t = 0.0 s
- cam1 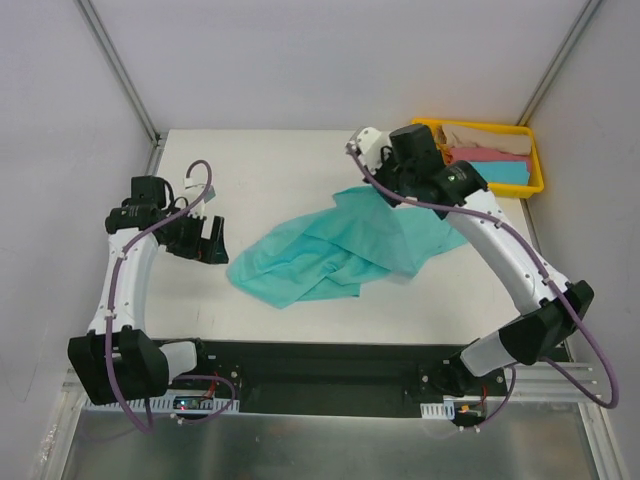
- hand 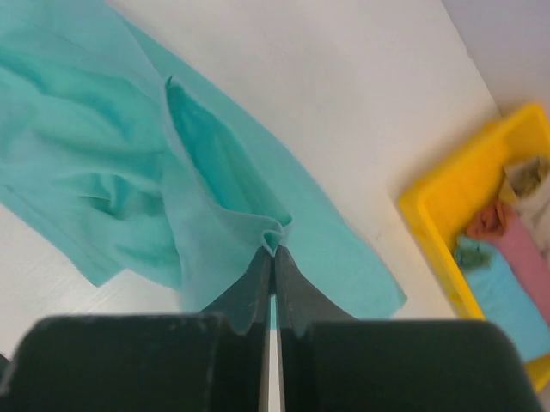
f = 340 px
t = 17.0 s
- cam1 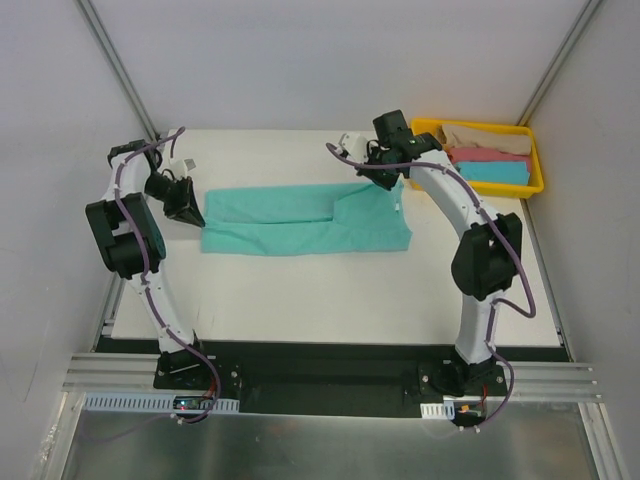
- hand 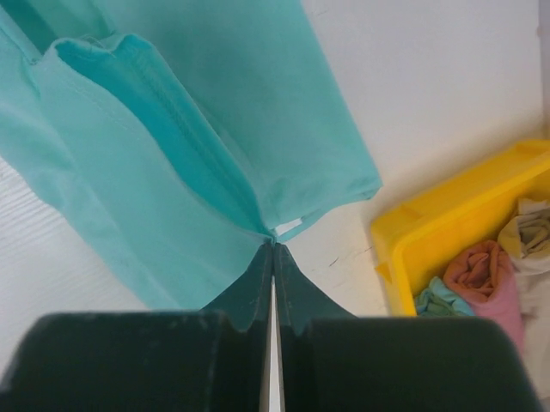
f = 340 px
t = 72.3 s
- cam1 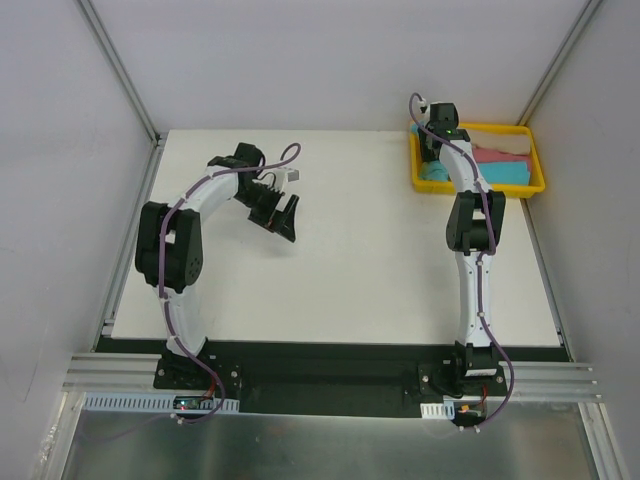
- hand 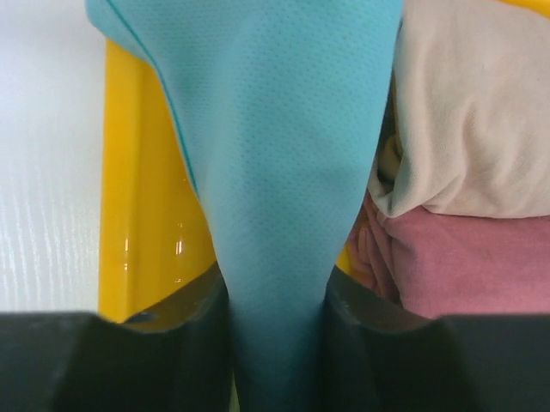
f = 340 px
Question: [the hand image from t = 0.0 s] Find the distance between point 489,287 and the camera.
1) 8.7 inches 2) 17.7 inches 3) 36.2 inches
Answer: 2

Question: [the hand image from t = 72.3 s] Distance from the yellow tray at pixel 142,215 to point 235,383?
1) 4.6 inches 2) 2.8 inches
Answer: 2

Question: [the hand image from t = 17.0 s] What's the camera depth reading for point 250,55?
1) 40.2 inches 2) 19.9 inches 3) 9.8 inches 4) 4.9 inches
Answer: 3

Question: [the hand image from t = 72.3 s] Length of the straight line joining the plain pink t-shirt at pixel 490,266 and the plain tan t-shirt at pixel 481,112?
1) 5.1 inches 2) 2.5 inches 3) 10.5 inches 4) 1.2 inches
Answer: 2

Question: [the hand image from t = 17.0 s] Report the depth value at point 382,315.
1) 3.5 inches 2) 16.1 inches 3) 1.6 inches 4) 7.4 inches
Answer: 2

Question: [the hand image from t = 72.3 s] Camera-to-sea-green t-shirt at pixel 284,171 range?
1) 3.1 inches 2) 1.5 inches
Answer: 1

